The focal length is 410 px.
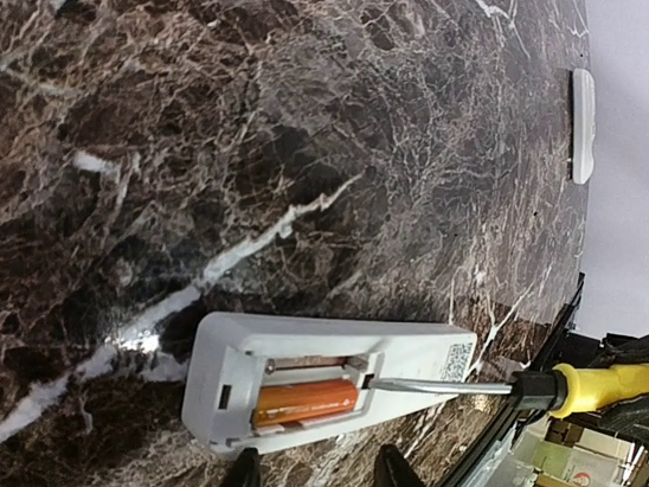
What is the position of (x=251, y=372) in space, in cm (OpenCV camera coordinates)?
(-1.7, 3.1, 9.4)

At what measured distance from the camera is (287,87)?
0.109 meters

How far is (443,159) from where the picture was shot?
17.8 centimetres

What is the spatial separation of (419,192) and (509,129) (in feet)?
0.390

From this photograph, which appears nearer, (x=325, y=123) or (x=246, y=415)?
(x=246, y=415)

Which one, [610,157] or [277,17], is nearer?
[277,17]

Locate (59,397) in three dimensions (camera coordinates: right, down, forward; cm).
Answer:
(-6.2, 3.6, 7.6)

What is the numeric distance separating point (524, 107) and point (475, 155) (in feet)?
0.314

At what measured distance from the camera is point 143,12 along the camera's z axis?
76mm

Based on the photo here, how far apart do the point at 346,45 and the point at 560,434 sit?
34.30 inches

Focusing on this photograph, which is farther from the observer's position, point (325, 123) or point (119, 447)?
point (325, 123)

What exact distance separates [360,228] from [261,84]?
0.204ft

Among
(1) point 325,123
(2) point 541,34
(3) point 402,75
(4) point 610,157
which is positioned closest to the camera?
(1) point 325,123

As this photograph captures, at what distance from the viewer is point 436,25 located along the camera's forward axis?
15.9 centimetres

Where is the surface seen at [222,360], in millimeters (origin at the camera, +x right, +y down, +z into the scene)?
(-23, 27, 89)

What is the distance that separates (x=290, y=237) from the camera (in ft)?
0.395

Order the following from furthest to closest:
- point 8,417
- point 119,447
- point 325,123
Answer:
point 325,123 > point 119,447 > point 8,417

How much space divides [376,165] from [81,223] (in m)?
0.100

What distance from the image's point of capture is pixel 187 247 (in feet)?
0.317

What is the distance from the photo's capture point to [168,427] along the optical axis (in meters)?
0.100

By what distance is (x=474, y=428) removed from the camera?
11.85 inches

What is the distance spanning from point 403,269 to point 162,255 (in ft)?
0.345

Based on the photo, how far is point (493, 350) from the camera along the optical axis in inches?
11.24
